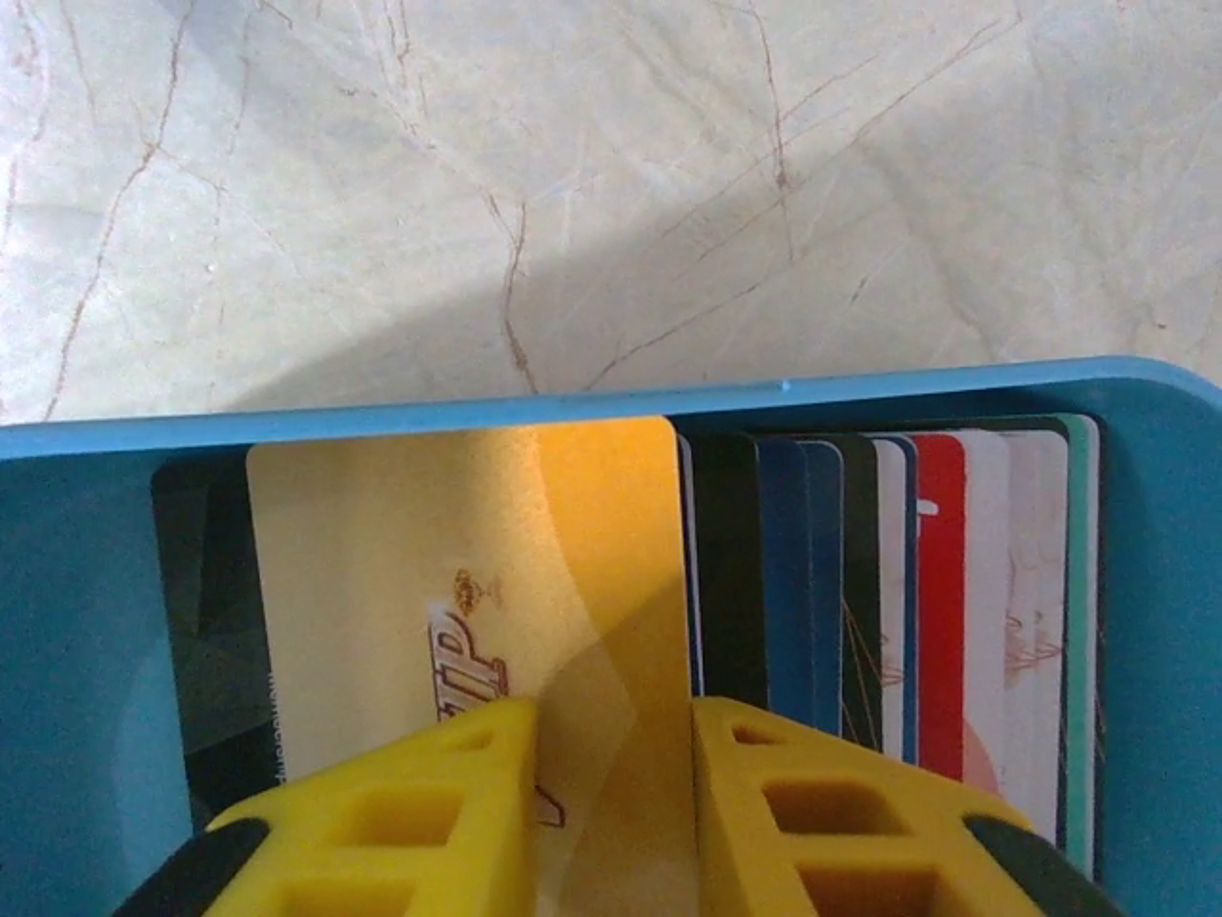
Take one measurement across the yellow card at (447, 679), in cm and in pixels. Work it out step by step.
True size ≈ 5.1 cm
Opposite edges: (271, 690), (688, 666)
Apparent size = sqrt((688 - 271)^2 + (690 - 666)^2) = 418 px
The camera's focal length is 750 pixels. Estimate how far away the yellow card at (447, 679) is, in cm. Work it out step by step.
Distance from the camera = focal length * true size / apparent size = 750 * 5.1 / 418 = 9.2 cm
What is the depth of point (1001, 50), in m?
0.136
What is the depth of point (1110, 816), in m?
0.120
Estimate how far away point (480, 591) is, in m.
0.084
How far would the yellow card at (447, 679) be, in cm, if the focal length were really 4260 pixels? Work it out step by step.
Distance from the camera = focal length * true size / apparent size = 4260 * 5.1 / 418 = 52.0 cm
